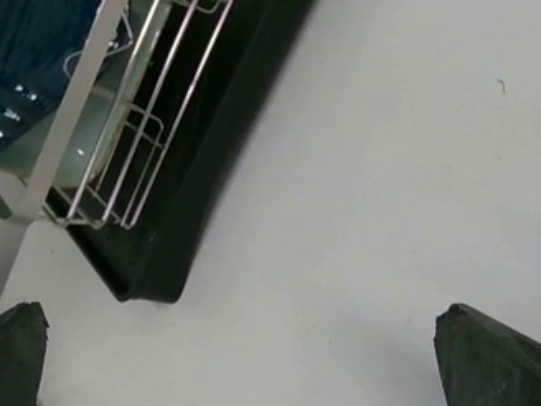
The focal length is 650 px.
From the lens, the spot at (452, 170) is about 34 centimeters away.
Measured in 3D, the distance from the spot at (437, 184) to the spot at (452, 170) is 1 centimeter.
The spot at (437, 184) appears at a camera distance of 34 centimeters.
The depth of the spot at (522, 91) is 32 centimeters.
Relative to the camera, the spot at (525, 96) is deeper than the spot at (536, 355) by 21 centimeters.
The range offset of the spot at (337, 96) beyond the spot at (406, 342) is 9 centimeters.
Measured in 3D, the distance from the spot at (337, 96) to the spot at (525, 96) is 13 centimeters.
